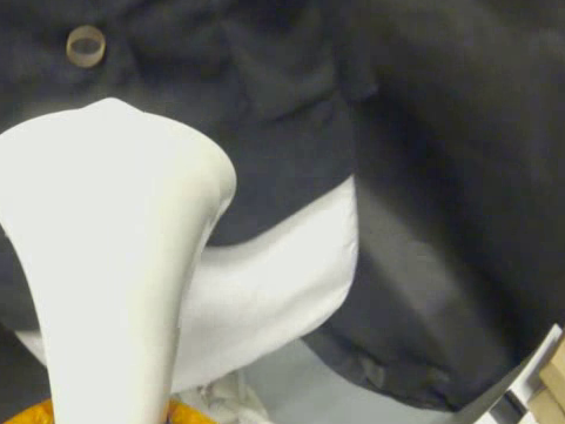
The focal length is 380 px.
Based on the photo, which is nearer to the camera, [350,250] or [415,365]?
[350,250]

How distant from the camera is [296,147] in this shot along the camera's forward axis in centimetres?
28.8

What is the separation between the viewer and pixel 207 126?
0.240 meters

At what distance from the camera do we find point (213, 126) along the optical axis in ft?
0.795

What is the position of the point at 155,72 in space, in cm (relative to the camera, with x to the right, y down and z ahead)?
(-6.8, -9.9, 20.8)

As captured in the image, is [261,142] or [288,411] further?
[288,411]

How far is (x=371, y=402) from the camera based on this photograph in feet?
3.210

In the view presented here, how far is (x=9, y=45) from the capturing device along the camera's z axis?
150mm

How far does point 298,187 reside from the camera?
30.2 centimetres

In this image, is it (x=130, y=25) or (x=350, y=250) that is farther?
(x=350, y=250)

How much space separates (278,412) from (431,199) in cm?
76.3

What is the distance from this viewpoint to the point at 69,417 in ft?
0.287

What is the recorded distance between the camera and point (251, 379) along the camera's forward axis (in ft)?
3.428

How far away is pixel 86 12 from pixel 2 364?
1.161 ft

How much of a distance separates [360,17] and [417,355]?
2.866 ft

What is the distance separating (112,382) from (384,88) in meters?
0.647

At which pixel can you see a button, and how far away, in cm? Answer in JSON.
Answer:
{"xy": [86, 45], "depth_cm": 17.6}

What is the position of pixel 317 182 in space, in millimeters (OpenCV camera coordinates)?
(30, -27, 313)
